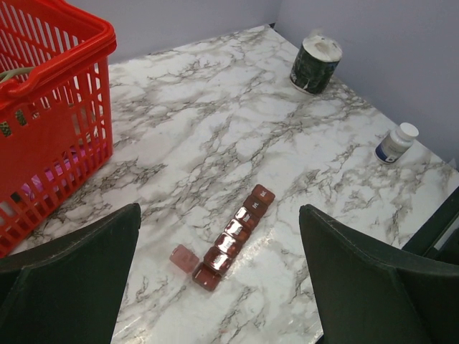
claw tip to the red basket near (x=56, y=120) distance (centimeters): 29
